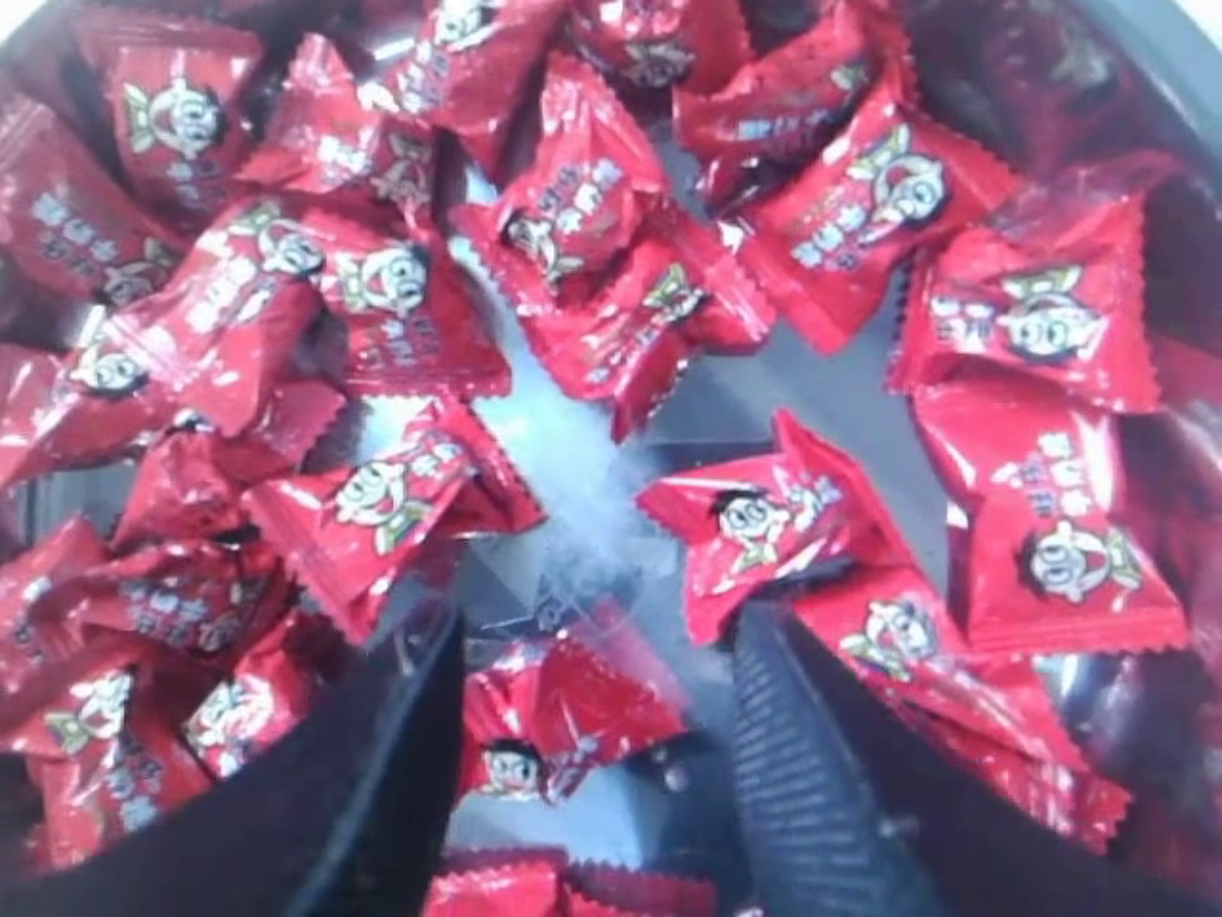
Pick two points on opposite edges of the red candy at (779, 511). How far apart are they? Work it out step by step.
Physical size: about 3.1 cm
Edge pixels: (688, 550), (866, 475)
Apparent size = sqrt((866 - 688)^2 + (550 - 475)^2) = 193 px
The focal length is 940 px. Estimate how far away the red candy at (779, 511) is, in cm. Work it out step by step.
Distance from the camera = focal length * physical size / apparent size = 940 * 3.1 / 193 = 15.1 cm
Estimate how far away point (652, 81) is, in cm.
15.4
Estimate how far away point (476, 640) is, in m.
0.165
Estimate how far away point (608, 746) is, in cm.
15.0
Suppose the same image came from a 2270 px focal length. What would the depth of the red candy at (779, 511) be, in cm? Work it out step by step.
Distance from the camera = focal length * physical size / apparent size = 2270 * 3.1 / 193 = 36.5 cm
